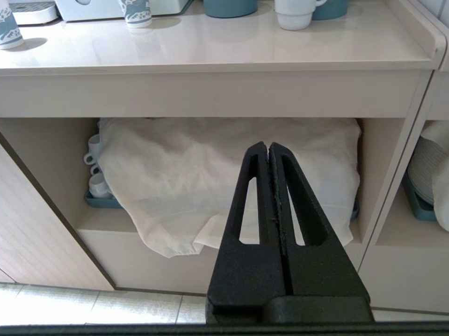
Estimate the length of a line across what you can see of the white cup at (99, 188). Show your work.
Actual span ≈ 7.2 cm
Endpoints: (93, 175), (103, 197)
Apparent span = √((103 - 93)² + (197 - 175)²) = 24 px
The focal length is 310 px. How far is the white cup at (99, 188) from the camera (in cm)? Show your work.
Distance from the camera = focal length · actual span / apparent span = 310 · 7.2 / 24 = 93.0 cm
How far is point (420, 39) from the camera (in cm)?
47.4
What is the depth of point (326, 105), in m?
0.515
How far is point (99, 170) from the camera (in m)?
0.949
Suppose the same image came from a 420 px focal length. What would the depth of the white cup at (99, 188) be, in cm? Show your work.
Distance from the camera = focal length · actual span / apparent span = 420 · 7.2 / 24 = 126.0 cm
